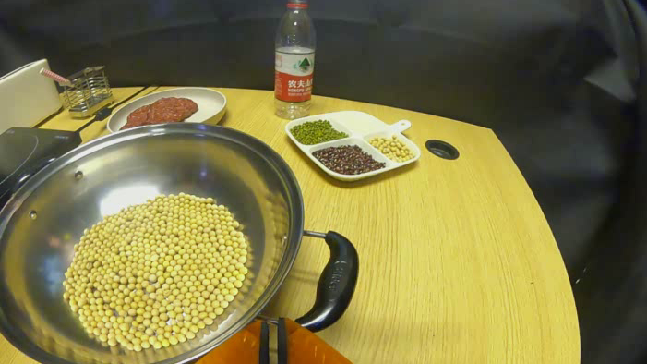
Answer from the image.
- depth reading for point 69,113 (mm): 443
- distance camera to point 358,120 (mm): 451
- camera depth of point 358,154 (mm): 373
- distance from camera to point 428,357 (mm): 175
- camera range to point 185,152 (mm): 275
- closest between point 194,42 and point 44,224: point 44,224
